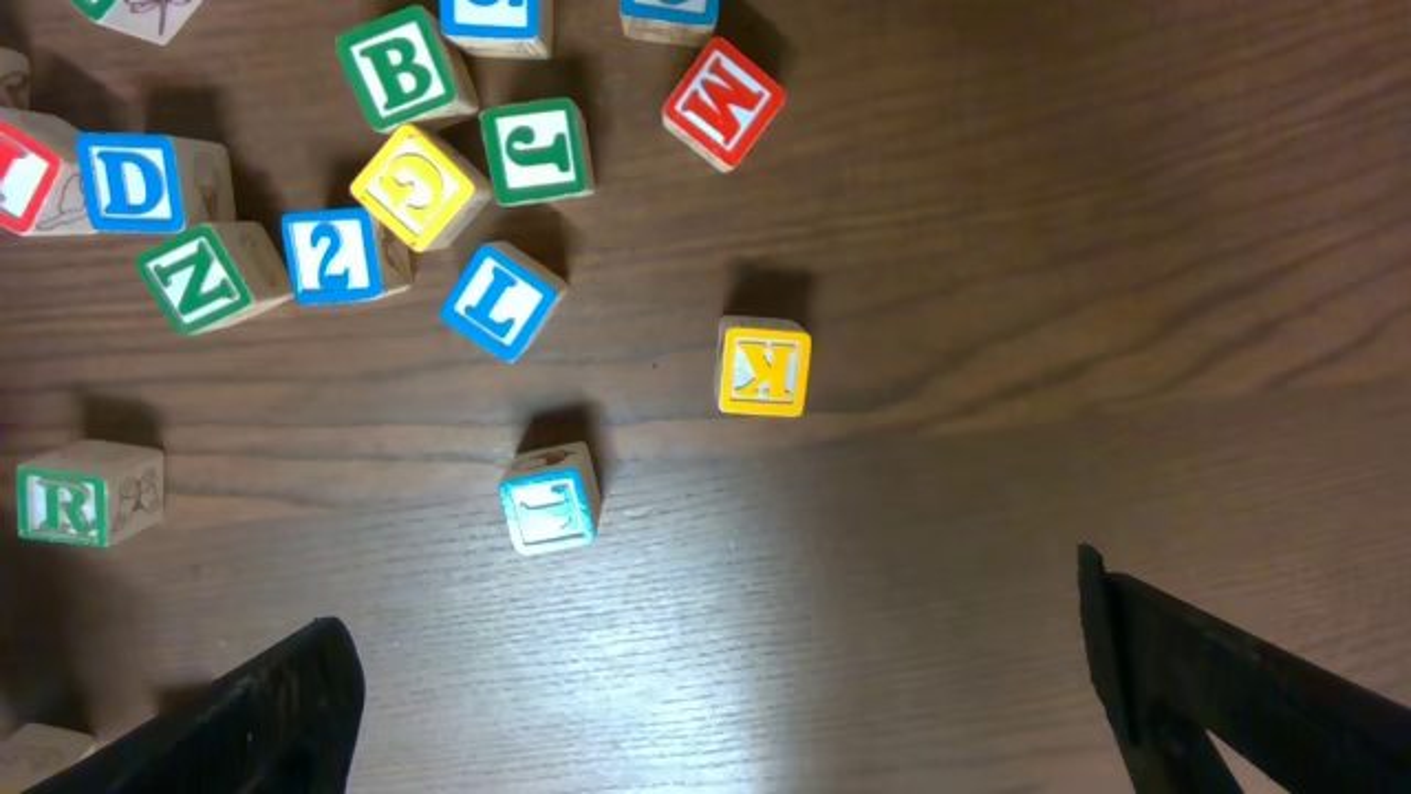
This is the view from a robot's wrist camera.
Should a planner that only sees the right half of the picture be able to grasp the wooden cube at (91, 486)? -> no
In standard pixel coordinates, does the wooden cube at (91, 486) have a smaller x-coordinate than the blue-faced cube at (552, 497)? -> yes
